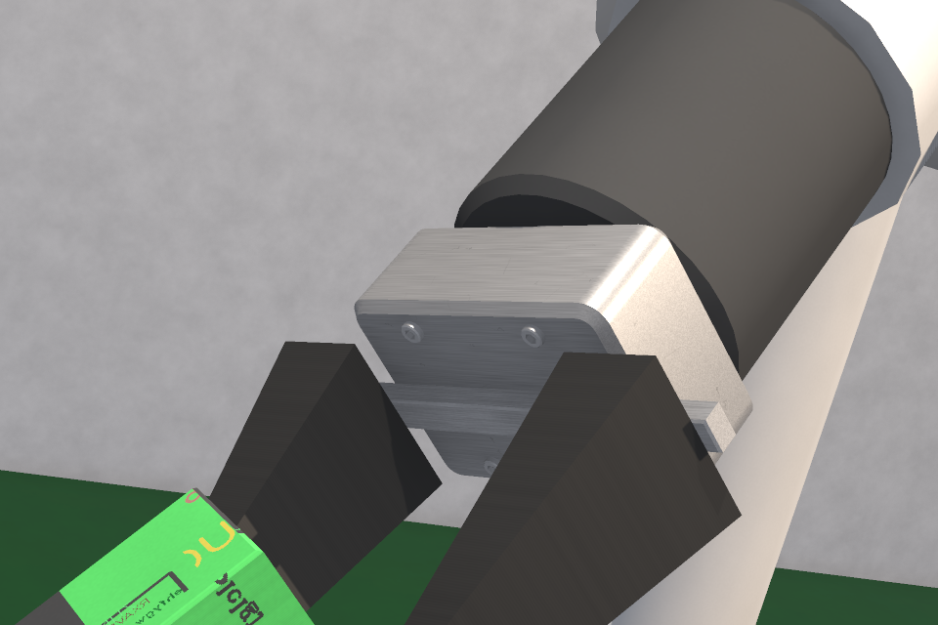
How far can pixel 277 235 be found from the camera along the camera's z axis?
3.50 meters

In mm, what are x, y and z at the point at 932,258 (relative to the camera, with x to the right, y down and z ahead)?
(872, -102, 3858)

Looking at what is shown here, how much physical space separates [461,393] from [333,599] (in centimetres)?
298.4

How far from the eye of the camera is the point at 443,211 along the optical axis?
3.56 m

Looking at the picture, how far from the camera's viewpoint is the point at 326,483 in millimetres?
424

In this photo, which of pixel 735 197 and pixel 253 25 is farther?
pixel 253 25

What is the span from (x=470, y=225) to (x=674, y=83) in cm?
5.2

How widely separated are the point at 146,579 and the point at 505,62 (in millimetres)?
3187

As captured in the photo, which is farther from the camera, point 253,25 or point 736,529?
point 253,25

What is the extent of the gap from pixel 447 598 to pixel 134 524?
3.15 m

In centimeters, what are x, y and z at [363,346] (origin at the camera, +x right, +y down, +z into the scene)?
(-18.5, 5.9, 361.0)

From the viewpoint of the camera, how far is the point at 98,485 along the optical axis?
3.55 metres

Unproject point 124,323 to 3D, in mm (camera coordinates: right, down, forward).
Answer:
(-584, 19, 3477)

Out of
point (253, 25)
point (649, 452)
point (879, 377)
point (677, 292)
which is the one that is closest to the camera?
point (649, 452)

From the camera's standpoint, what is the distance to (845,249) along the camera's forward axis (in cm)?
71.2

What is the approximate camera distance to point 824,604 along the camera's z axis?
3.90 meters

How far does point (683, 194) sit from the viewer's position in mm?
413

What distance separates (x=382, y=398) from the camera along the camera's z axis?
0.43 metres

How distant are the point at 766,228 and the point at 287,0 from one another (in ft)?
9.84

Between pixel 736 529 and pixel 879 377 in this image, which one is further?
pixel 879 377

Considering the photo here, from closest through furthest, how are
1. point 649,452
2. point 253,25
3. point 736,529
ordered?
1. point 649,452
2. point 736,529
3. point 253,25

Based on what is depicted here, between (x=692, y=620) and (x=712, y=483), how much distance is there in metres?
0.36

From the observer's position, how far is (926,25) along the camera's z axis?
456mm
